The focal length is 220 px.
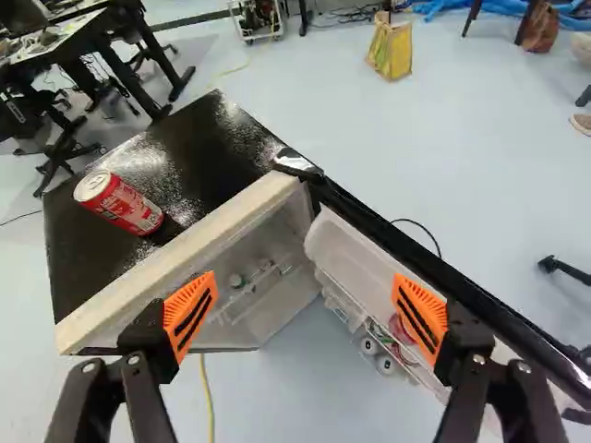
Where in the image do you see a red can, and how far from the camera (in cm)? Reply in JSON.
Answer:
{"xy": [127, 204], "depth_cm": 31.3}

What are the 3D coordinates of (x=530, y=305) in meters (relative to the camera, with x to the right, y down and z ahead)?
(0.962, 0.323, 0.909)

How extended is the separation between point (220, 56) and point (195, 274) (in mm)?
3019

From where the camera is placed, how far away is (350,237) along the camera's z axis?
356 mm

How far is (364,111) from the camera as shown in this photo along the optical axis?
1652 millimetres

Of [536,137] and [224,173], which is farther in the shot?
[536,137]

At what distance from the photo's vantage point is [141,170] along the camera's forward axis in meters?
0.463

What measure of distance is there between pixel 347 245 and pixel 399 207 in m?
0.986

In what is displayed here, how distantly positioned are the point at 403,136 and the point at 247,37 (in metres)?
2.079

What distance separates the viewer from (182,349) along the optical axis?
130mm

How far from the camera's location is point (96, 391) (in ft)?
0.306

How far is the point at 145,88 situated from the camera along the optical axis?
2.364 meters

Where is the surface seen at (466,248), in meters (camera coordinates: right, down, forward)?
(0.790, 0.095, 1.062)

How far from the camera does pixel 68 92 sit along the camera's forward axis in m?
2.639

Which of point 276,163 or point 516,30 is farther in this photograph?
point 516,30

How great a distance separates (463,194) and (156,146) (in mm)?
1398

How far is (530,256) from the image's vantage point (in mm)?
1000

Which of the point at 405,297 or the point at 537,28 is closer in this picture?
the point at 405,297
